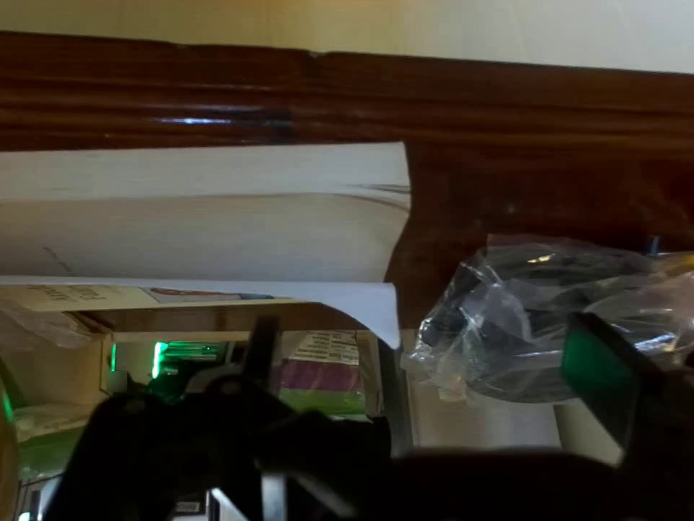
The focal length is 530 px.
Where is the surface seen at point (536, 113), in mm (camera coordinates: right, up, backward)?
(80, 62, -228)

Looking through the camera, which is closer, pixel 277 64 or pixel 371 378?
pixel 277 64

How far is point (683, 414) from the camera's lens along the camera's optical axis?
0.101 metres

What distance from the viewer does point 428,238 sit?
302 millimetres

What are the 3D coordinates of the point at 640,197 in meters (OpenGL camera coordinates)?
(0.147, 0.032, -0.273)

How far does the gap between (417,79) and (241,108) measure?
74 millimetres

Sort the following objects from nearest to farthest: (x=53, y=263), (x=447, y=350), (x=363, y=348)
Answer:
(x=53, y=263), (x=447, y=350), (x=363, y=348)

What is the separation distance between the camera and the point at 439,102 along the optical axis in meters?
0.221

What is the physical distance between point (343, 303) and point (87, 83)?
0.140 metres

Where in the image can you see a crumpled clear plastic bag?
(568, 310)

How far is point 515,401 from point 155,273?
0.258 metres

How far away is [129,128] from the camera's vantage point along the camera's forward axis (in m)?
0.198

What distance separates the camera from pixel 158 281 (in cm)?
25.6

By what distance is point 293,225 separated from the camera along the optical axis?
0.222 metres

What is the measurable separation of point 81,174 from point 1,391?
136 mm

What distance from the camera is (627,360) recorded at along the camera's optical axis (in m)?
0.131

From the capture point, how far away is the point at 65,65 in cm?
19.4

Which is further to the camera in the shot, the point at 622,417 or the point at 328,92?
the point at 328,92
